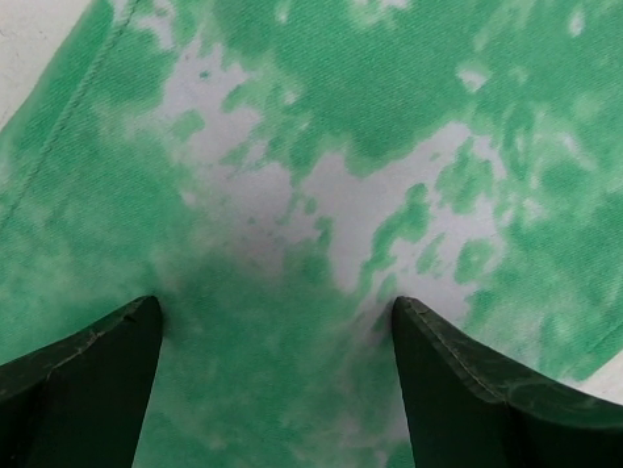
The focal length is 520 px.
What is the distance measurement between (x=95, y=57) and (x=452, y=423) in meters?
0.118

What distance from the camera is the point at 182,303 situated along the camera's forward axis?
0.143m

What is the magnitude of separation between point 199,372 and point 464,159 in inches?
3.73

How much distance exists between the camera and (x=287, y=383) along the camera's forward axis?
0.149 metres

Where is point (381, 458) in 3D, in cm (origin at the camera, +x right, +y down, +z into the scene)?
(2.1, 6.8, 15.6)

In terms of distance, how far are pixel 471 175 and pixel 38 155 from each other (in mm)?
114

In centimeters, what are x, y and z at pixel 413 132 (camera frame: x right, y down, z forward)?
(2.6, -2.6, 13.4)

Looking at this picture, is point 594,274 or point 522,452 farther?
point 594,274

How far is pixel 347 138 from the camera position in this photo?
0.134 metres

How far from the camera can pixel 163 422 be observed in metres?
0.152

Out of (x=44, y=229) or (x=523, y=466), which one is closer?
(x=523, y=466)

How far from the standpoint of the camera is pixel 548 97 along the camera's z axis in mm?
133

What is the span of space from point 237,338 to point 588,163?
0.105 meters

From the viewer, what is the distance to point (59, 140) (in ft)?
0.437

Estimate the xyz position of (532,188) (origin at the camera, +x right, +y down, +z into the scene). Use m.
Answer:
(0.058, -0.012, 0.138)

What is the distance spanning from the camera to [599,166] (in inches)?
5.39

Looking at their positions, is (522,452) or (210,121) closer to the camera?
(522,452)

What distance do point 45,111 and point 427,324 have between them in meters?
0.110

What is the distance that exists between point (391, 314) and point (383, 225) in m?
0.026

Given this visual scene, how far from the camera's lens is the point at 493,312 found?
5.73 inches

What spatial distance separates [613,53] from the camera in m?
0.131
